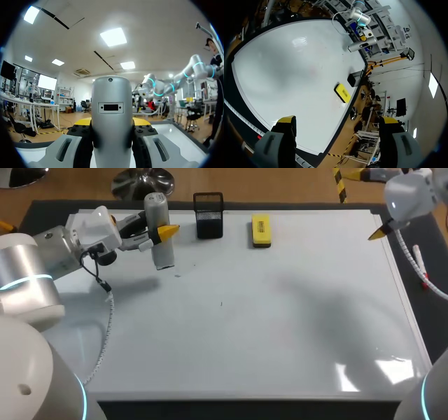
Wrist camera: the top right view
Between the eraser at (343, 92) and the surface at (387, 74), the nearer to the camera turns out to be the eraser at (343, 92).
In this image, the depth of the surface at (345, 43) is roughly 547 millimeters.
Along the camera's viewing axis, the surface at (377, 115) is 3028 millimeters out.
